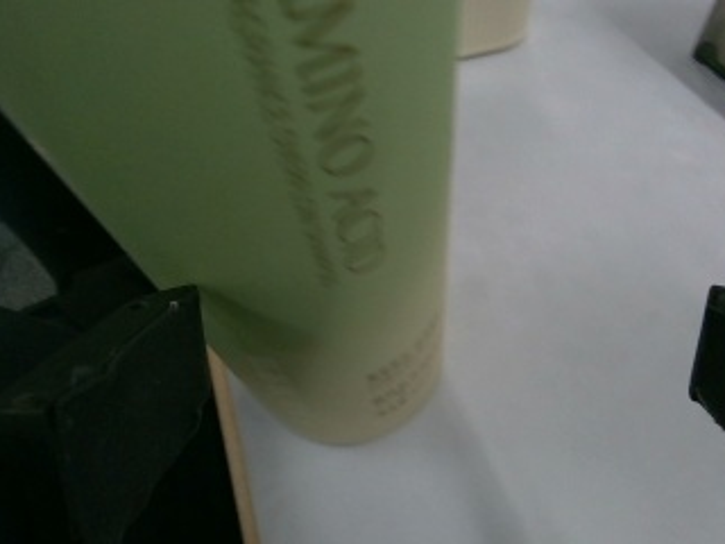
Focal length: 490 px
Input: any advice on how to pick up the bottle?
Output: grip it gently around its sides
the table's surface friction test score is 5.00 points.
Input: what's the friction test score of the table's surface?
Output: the table's surface friction test score is 5.00 points.
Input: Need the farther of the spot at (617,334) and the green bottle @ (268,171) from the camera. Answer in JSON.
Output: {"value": "spot at (617,334)"}
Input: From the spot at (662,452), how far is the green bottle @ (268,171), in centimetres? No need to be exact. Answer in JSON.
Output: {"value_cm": 17}
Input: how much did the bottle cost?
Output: i can't tell the price of the bottle from the photo.
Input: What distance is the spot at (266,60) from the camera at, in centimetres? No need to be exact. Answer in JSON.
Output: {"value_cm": 6}
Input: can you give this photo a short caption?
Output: close-up on a white tabletop
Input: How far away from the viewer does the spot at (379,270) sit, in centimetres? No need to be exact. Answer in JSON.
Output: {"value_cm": 10}
